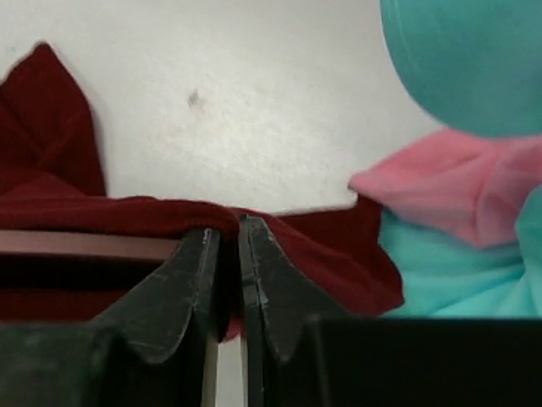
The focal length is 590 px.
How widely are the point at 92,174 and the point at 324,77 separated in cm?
20.3

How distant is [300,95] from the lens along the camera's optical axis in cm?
46.4

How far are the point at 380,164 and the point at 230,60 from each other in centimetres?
15.5

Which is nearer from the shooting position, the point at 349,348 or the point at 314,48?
the point at 349,348

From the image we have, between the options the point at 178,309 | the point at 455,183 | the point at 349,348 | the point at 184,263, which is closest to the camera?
the point at 349,348

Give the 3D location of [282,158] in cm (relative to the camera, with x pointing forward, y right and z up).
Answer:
(45.4, 0.9, 3.6)

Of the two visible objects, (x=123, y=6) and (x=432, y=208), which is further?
(x=123, y=6)

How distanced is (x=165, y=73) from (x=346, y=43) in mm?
154

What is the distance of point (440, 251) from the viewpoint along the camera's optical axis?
1.346 ft

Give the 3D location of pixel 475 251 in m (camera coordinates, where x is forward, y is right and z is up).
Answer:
(0.403, 0.135, -0.031)

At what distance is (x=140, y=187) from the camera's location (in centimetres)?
46.8

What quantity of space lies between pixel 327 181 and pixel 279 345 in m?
0.377

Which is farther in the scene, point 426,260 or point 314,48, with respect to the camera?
point 314,48

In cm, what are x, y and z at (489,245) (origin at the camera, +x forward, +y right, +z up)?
(39.5, 14.1, -2.7)

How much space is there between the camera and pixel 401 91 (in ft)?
1.479

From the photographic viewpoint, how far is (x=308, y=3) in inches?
19.01

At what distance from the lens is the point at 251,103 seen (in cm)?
47.0

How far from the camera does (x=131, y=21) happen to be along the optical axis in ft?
1.670

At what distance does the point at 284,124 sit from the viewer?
18.14 inches

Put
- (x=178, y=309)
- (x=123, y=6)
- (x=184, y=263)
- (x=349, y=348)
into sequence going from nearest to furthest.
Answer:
1. (x=349, y=348)
2. (x=178, y=309)
3. (x=184, y=263)
4. (x=123, y=6)

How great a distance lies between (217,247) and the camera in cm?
12.1

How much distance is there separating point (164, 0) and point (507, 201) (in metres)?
0.330

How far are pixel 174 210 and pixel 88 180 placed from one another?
0.344 metres
